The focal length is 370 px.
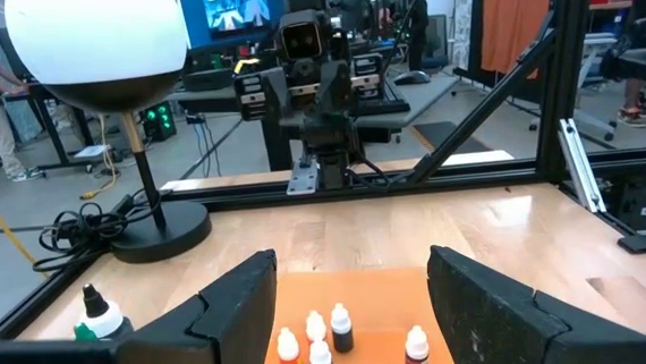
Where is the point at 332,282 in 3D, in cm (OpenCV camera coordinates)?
(0.9, 9.4, 33.9)

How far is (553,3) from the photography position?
0.53m

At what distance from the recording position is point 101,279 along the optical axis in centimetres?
48.3

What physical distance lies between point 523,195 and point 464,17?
4.65m

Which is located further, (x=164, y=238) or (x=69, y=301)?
(x=164, y=238)

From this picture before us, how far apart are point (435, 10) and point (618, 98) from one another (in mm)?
2201

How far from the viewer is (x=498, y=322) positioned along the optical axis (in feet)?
0.23

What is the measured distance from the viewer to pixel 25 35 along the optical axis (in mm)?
390

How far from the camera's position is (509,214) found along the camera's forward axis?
52.8 cm

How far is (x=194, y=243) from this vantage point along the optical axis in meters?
0.54

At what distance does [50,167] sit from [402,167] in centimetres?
437.4

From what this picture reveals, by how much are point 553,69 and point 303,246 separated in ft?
1.48

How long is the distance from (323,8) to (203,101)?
716 millimetres

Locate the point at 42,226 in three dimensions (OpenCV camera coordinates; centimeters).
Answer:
(-207.2, 32.6, 263.2)

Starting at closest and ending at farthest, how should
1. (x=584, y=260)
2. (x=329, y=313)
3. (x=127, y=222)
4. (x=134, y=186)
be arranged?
(x=329, y=313)
(x=584, y=260)
(x=127, y=222)
(x=134, y=186)

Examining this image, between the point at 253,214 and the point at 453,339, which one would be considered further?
the point at 253,214

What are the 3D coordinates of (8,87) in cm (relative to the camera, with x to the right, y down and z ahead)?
(-299.0, -89.4, 341.8)

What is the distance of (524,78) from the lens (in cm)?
55.6

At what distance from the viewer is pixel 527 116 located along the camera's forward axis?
357.0 centimetres

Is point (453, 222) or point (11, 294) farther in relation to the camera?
point (11, 294)

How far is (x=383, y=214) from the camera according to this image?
570mm

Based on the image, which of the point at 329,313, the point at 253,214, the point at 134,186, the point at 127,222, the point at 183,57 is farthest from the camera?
the point at 134,186

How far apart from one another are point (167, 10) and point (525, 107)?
402.1cm
